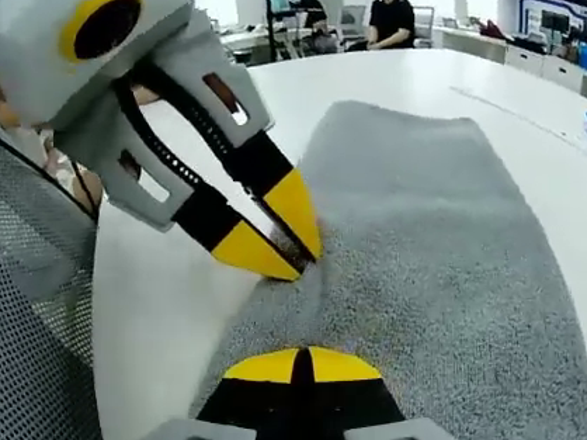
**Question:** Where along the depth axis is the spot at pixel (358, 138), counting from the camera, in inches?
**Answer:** 10.5 inches

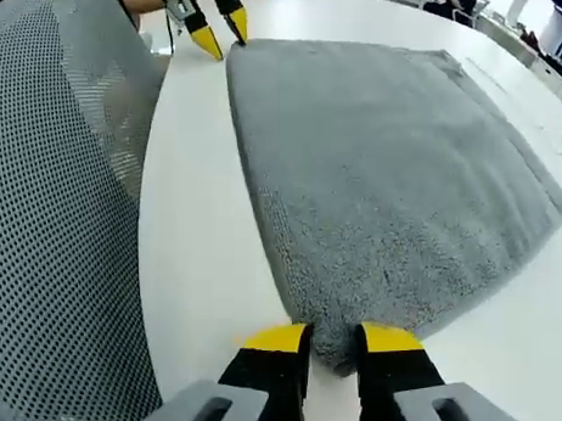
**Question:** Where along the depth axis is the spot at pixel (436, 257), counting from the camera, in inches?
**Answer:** 5.6 inches

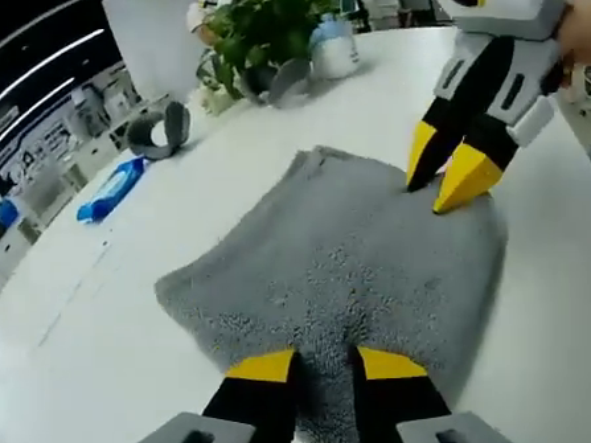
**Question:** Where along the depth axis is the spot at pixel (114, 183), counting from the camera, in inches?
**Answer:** 19.4 inches

